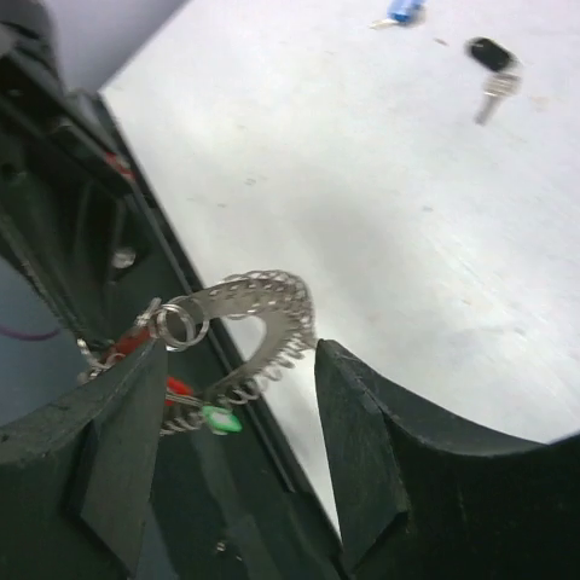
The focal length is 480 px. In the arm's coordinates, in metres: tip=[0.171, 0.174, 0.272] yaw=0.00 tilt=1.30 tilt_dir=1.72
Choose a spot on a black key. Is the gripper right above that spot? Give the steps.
Black key: pixel (494, 57)
Where the gripper would land: (413, 431)
Gap right in the image ≈ 0.117 m
Gap up in the image ≈ 0.324 m
Image right, in the arm's axes = (cos(yaw), sin(yaw)) = (cos(0.00), sin(0.00)) = (1.000, 0.000)
Image up, in the arm's axes = (-sin(yaw), cos(yaw)) = (0.000, 1.000)
Move = gap right * image right + gap up * image up = 0.117 * (1.000, 0.000) + 0.324 * (0.000, 1.000) = (0.117, 0.324) m
New position = tip + move = (0.171, 0.174) + (0.117, 0.324) = (0.288, 0.498) m
Length of the move = sqrt(0.117^2 + 0.324^2) = 0.344 m
Lined up (within 0.02 m)? 0.344 >= 0.02, so no
